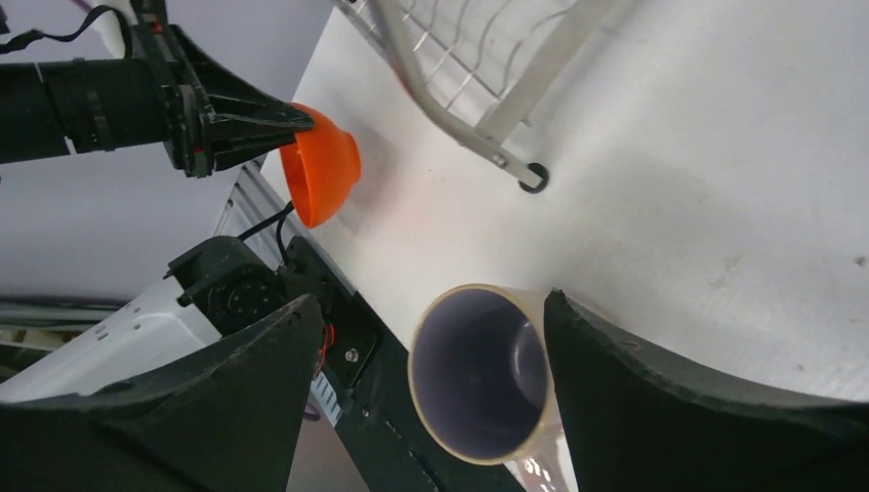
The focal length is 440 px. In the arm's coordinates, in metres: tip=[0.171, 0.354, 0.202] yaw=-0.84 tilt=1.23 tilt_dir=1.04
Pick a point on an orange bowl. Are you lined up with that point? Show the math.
Orange bowl: pixel (321, 159)
Where the gripper would land if lowered straight down: (533, 316)
Offset right in the image ≈ -0.184 m
Offset up in the image ≈ 0.135 m
Image right, in the arm's axes = (cos(yaw), sin(yaw)) = (cos(-0.84), sin(-0.84)) = (0.667, -0.745)
Image up, in the arm's axes = (-sin(yaw), cos(yaw)) = (0.745, 0.667)
Move = offset right * image right + offset up * image up = -0.184 * (0.667, -0.745) + 0.135 * (0.745, 0.667) = (-0.022, 0.227) m
New position = tip + move = (0.171, 0.354) + (-0.022, 0.227) = (0.149, 0.581) m
Length of the move = sqrt((-0.022)^2 + 0.227^2) = 0.228 m
Lined up (within 0.02 m)? 0.228 >= 0.02, so no
